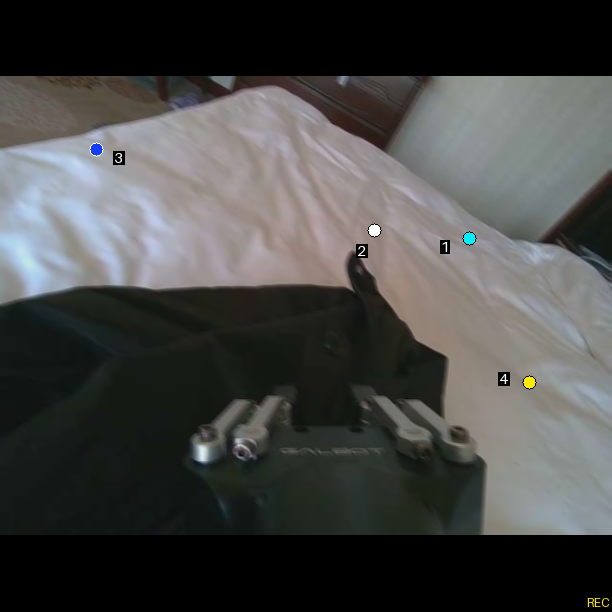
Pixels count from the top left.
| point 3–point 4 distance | 716 millimeters |
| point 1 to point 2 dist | 474 millimeters |
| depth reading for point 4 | 582 millimeters |
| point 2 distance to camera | 751 millimeters |
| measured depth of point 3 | 494 millimeters |
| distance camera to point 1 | 1077 millimeters |
